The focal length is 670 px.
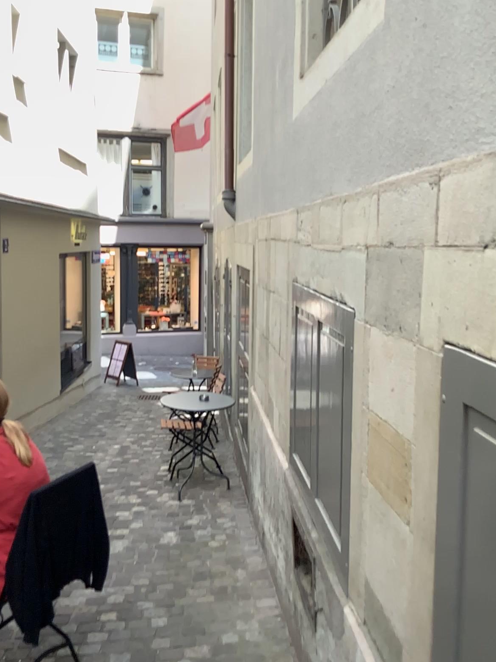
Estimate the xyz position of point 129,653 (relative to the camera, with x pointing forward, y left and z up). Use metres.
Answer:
(2.91, 0.50, -1.37)

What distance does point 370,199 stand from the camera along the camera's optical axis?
178 centimetres

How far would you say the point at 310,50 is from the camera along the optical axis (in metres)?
2.80

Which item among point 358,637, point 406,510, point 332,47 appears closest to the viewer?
point 406,510

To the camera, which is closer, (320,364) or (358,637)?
(358,637)

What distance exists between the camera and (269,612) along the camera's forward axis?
3.23m

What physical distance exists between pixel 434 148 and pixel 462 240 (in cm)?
26

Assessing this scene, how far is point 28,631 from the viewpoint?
2.41 meters

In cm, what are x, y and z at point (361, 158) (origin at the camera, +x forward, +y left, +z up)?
(189, -32, 49)

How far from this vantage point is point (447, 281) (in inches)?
49.6

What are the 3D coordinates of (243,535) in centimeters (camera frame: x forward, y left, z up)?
(427, 3, -128)

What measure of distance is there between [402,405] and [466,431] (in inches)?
13.5

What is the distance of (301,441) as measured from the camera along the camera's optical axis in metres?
2.82

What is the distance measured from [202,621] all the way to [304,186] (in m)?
2.03

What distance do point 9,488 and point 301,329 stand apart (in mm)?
1301

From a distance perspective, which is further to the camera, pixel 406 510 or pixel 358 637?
pixel 358 637

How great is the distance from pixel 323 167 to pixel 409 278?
1.05 metres

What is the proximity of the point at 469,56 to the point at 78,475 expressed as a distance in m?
2.06

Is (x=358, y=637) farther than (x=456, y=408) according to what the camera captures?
Yes

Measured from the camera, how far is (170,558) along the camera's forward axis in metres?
3.98

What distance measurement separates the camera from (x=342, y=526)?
207 cm

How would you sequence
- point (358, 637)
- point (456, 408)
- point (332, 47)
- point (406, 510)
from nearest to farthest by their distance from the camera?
point (456, 408)
point (406, 510)
point (358, 637)
point (332, 47)

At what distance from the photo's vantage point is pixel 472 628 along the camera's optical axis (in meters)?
1.17
